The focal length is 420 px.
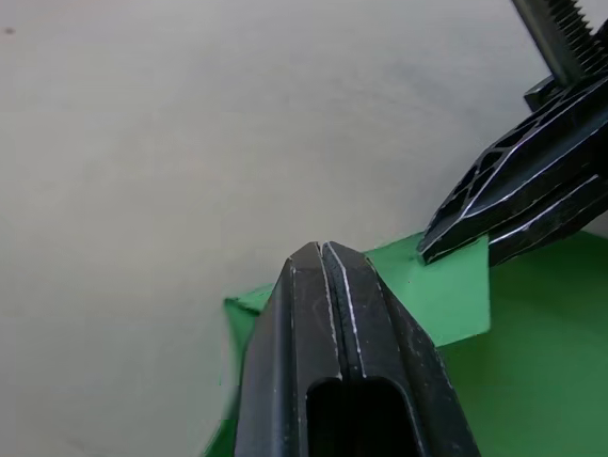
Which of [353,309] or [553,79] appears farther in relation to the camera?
[553,79]

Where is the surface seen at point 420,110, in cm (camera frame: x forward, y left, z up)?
(17.3, -4.8, 4.8)

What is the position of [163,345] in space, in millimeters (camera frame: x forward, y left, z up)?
(104, 35, -29)

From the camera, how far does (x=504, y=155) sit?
0.382 feet

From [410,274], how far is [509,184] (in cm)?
3.5

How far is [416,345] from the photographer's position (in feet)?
0.213

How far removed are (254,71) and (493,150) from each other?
0.106 m

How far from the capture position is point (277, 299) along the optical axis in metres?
0.071

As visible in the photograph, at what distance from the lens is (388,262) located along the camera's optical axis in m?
0.123

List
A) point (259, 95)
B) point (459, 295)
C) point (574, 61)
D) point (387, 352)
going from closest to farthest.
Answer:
point (387, 352) < point (459, 295) < point (574, 61) < point (259, 95)

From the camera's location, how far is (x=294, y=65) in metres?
0.185

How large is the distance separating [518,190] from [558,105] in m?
0.031

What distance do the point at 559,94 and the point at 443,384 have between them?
10.8cm

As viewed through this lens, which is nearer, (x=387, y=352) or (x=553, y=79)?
(x=387, y=352)

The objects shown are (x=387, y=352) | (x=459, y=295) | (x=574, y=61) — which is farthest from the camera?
(x=574, y=61)

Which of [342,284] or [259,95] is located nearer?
[342,284]

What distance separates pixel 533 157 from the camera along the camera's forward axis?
114mm

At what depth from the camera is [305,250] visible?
8.7cm

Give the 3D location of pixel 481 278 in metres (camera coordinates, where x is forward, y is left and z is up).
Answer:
(0.106, -0.044, -0.012)

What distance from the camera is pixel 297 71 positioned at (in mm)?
183

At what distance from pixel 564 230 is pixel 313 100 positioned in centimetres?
10.3

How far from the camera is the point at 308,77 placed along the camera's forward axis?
0.181m
